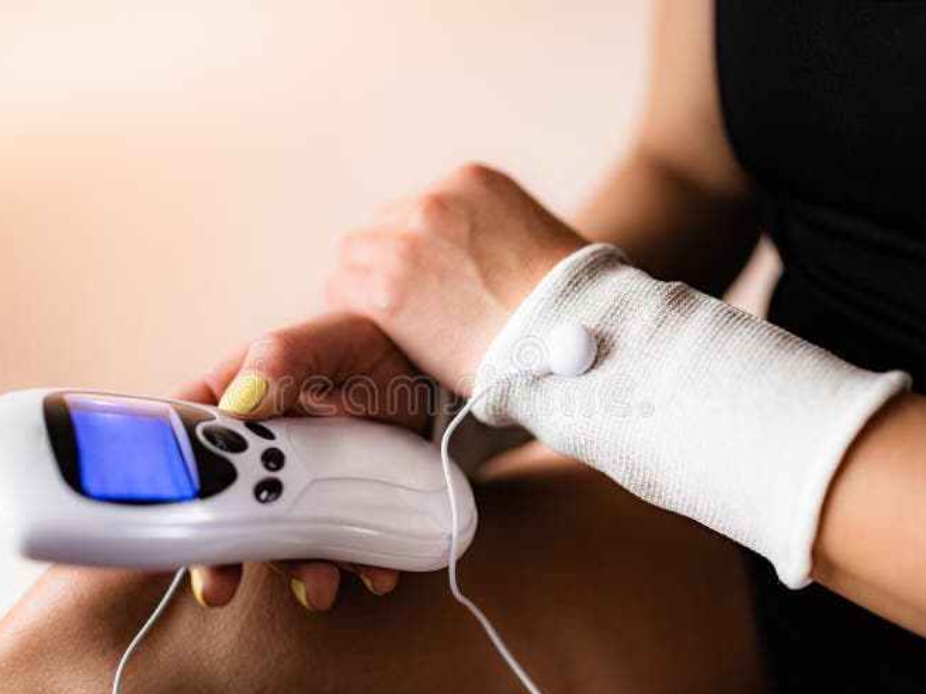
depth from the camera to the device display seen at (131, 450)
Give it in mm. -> 433
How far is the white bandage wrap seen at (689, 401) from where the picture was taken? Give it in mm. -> 443
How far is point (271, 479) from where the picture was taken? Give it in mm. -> 448
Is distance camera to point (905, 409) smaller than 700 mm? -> yes
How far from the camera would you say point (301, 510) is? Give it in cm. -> 44.9
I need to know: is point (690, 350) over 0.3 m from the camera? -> yes
